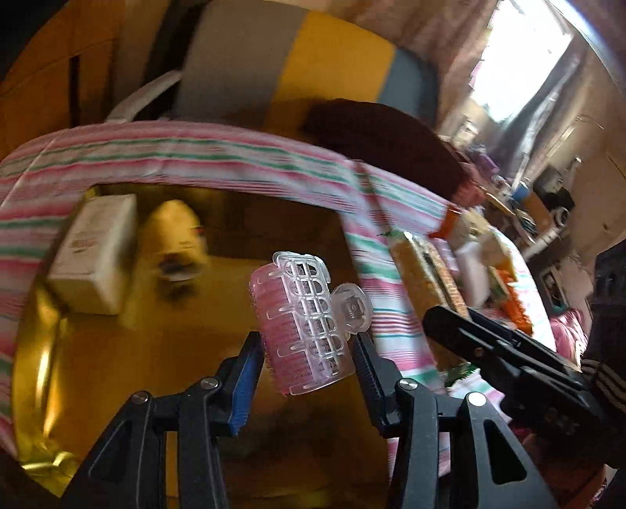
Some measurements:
Compute the depth of point (174, 271) in camera coordinates. Answer in centimeters. Roughly is fine. Answer in a sentence.

That's 17cm.

between point (448, 400) and point (286, 364) which is further from camera
Tell me briefly.

Point (286, 364), by depth.

Checking: how far is point (229, 443) from my camera right now? Answer in centimeters. Roughly is fine. Tell me briefly.

Close to 14cm.

Can you tell how far point (445, 389) is from the camera? Answer in centimeters. Roughly is fine. Tell me briefly.

Estimated at 22cm.

What's the straight distance from point (448, 400) over to point (244, 147)? Answer in centimeters. Roughly is fine. Answer in a sentence.

That's roughly 39cm.

